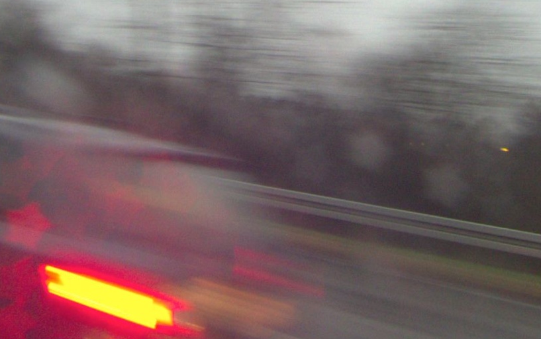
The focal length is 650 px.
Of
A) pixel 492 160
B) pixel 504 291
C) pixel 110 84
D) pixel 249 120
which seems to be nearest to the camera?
pixel 504 291

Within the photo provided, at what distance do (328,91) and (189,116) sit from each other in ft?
14.4

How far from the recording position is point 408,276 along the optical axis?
8951 millimetres

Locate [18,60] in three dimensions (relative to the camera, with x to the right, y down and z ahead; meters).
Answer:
(-10.31, -4.27, 26.05)

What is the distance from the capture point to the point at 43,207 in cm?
312

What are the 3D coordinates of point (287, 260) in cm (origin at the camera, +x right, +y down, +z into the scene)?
(49, 256, 1942)

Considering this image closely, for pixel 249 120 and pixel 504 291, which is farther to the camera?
pixel 249 120

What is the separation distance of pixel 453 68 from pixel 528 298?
11.9 meters

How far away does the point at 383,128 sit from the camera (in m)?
18.5

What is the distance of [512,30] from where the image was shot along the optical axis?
19.3 meters

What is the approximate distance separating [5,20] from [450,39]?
16104mm

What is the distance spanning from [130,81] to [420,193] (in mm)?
9509

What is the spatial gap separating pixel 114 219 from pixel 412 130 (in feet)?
57.1

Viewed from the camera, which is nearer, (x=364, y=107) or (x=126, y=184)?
(x=126, y=184)

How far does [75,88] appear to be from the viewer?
2357cm

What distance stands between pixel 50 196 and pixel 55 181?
4.3 inches

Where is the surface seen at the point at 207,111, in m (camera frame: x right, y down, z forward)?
(-1.95, -1.70, 19.89)

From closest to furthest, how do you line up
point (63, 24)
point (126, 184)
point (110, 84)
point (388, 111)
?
point (126, 184), point (388, 111), point (110, 84), point (63, 24)

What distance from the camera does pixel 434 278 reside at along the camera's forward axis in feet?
29.2

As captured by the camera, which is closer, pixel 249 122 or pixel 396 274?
pixel 396 274

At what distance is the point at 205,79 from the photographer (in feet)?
69.5

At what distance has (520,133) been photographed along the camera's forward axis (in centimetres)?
1696

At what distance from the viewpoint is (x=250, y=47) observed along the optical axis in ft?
71.2
